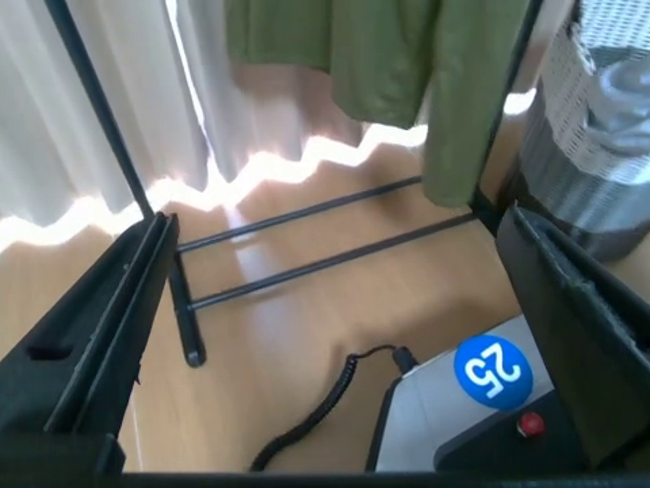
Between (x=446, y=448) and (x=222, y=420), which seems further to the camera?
(x=222, y=420)

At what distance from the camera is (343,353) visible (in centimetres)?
89.9

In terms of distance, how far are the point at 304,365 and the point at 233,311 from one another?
0.648ft

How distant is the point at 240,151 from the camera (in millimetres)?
1053

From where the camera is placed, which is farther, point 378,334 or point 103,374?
point 378,334

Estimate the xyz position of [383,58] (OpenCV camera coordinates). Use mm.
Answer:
(80, -259, 621)

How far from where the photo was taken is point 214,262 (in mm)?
1031

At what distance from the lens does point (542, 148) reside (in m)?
0.866

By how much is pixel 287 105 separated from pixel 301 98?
0.037m

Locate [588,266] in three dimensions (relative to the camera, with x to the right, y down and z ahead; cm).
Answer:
(9.8, 0.8, 16.9)

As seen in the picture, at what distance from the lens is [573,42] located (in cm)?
72.7

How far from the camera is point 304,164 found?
1.154m

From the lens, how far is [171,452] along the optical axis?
77.1 cm

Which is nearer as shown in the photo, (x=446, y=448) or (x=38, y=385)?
(x=38, y=385)

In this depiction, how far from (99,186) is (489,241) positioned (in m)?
0.932

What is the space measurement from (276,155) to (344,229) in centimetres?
25.2

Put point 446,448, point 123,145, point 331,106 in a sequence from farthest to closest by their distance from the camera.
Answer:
point 331,106 → point 123,145 → point 446,448

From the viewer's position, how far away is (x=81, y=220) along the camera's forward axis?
1088 millimetres

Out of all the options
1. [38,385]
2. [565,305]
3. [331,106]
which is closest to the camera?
[38,385]

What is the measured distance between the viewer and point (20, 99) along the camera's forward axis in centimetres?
81.7

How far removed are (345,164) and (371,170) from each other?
0.072 metres

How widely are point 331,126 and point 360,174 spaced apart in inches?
6.39

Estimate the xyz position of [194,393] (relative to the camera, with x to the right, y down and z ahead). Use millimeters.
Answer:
(-254, 288, 833)
